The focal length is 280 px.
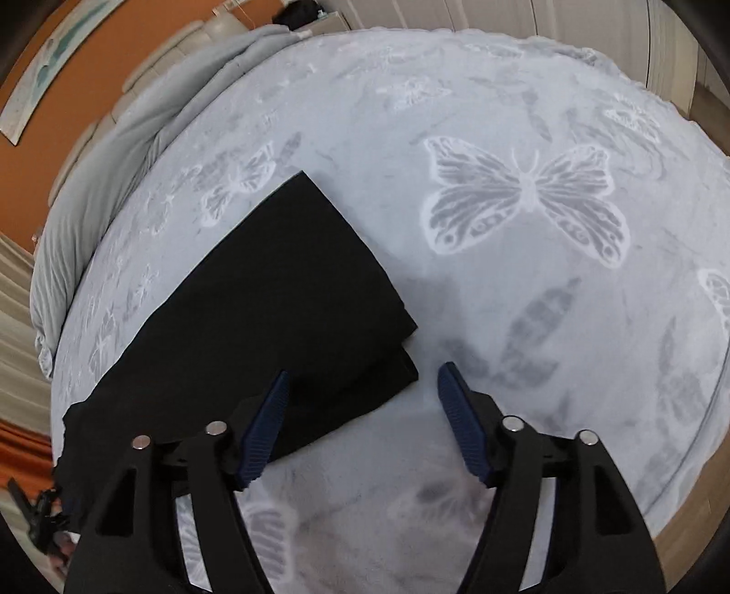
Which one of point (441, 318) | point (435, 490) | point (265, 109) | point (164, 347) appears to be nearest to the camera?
point (435, 490)

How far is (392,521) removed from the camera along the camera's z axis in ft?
0.31

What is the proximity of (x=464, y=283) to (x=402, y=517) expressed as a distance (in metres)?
0.11

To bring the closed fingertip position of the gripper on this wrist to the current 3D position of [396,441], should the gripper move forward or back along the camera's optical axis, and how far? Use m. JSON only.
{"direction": "back", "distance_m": 0.020}

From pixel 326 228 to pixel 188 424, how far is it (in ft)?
0.52

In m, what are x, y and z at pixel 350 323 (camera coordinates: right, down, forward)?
(-0.006, 0.012, 0.129)

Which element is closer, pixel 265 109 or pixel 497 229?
pixel 497 229

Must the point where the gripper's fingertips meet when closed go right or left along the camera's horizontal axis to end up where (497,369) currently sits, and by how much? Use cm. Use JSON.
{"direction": "right", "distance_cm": 5.5}

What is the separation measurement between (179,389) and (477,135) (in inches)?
10.75

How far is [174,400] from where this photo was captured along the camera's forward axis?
6.27 inches

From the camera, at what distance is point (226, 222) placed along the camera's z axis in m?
0.22

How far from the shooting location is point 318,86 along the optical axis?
28.8 cm

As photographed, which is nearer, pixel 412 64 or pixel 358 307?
pixel 358 307

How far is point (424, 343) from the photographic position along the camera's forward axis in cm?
12.3

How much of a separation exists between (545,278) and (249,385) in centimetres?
15.9

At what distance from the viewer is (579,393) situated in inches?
3.39

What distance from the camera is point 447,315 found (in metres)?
0.12

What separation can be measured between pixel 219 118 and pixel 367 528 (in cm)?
68.3

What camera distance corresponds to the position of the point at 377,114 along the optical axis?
0.677 ft

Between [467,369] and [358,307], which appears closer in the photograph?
[467,369]

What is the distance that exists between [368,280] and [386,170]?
8.6 centimetres

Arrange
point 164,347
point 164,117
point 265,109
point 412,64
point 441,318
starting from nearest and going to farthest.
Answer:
point 441,318 < point 164,347 < point 412,64 < point 265,109 < point 164,117

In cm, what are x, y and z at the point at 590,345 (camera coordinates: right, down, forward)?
(9.8, 2.0, 9.1)

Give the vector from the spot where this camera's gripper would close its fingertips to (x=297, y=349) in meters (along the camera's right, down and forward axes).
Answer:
(-0.034, -0.011, 0.005)

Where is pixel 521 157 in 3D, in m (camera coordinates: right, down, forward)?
(0.099, -0.087, 0.140)

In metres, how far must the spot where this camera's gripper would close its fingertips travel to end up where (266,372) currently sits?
0.05

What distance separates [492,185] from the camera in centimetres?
14.1
